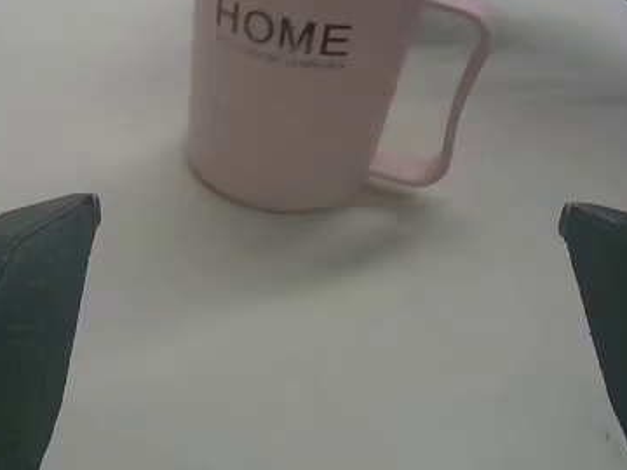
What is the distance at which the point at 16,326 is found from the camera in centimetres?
7.1

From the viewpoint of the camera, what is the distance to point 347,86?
0.737ft

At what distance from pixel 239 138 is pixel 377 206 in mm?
64

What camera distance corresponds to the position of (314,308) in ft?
0.744

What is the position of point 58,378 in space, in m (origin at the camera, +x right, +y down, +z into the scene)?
(-0.031, 0.018, 0.085)

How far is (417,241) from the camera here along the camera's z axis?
0.259 meters

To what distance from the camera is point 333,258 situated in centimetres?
24.6

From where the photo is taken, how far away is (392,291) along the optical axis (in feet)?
0.779

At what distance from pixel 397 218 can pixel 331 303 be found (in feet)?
0.181

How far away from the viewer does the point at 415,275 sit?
0.245m

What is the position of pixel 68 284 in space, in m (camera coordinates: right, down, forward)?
(-0.032, 0.006, 0.089)

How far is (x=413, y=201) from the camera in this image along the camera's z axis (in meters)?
0.276

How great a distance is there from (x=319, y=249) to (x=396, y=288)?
30mm

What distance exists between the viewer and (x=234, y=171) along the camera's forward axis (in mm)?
250

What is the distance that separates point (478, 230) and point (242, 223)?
0.091 meters

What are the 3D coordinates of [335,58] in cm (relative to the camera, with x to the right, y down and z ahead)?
(0.7, -5.6, 21.6)
